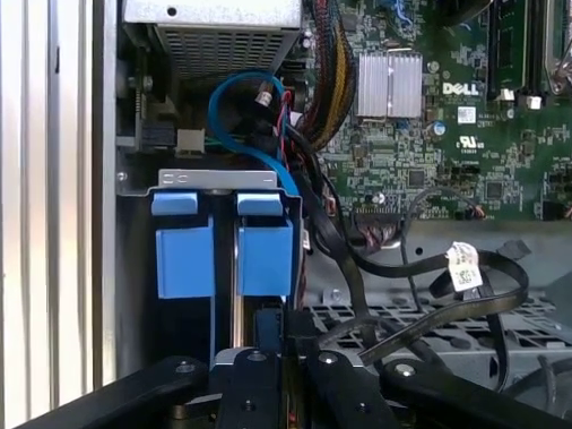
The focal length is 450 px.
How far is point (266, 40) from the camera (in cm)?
17.0
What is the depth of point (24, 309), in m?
0.32
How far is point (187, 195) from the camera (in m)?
0.17
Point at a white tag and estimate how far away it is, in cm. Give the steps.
Pixel: (462, 256)
Edges: (460, 242), (468, 289)
Apparent size = √((468 − 460)² + (289 − 242)²) = 48 px
Actual size ≈ 2.1 cm
Distance from the camera = focal length × actual size / apparent size = 450 × 2.1 / 48 = 19.7 cm
